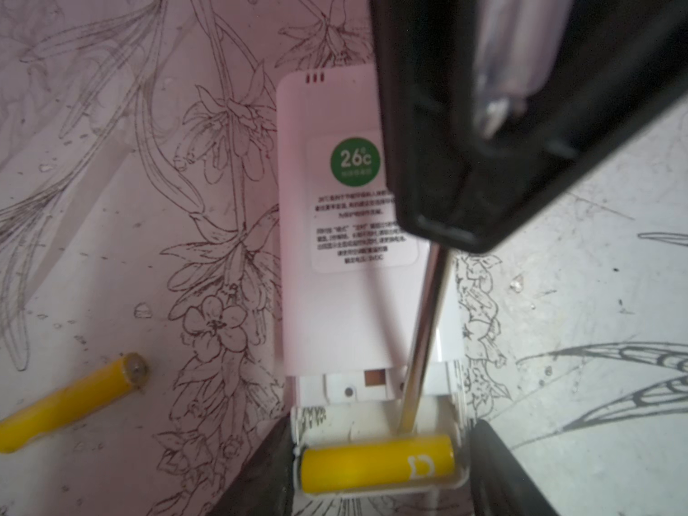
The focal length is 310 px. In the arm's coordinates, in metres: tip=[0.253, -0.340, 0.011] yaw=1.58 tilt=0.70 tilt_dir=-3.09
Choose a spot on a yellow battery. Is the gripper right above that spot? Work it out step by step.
Yellow battery: pixel (415, 458)
Where the gripper would land: (379, 441)
Offset right in the picture ≈ 0.010 m
Offset up in the picture ≈ -0.002 m
Picture right, in the arm's axes = (cos(yaw), sin(yaw)) = (cos(1.58), sin(1.58)) = (-0.009, 1.000)
Picture up, in the arm's axes = (-sin(yaw), cos(yaw)) = (-1.000, -0.009)
Move = offset right × picture right + offset up × picture up = 0.010 × (-0.009, 1.000) + (-0.002) × (-1.000, -0.009) = (0.002, 0.010) m
New position = tip + move = (0.253, -0.340) + (0.002, 0.010) = (0.255, -0.330) m
Length of the move = √(0.002² + 0.010²) = 0.010 m
Lined up (within 0.02 m)? 0.010 < 0.02, so yes
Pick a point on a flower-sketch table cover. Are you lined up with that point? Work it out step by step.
Flower-sketch table cover: pixel (647, 315)
Where the gripper would land: (379, 441)
Offset right in the picture ≈ 0.092 m
Offset up in the picture ≈ 0.035 m
Picture right, in the arm's axes = (cos(yaw), sin(yaw)) = (cos(1.58), sin(1.58)) = (-0.009, 1.000)
Picture up, in the arm's axes = (-sin(yaw), cos(yaw)) = (-1.000, -0.009)
Move = offset right × picture right + offset up × picture up = 0.092 × (-0.009, 1.000) + 0.035 × (-1.000, -0.009) = (-0.036, 0.092) m
New position = tip + move = (0.253, -0.340) + (-0.036, 0.092) = (0.217, -0.248) m
Length of the move = √((-0.036)² + 0.092²) = 0.099 m
Lined up (within 0.02 m)? 0.099 ≥ 0.02, so no
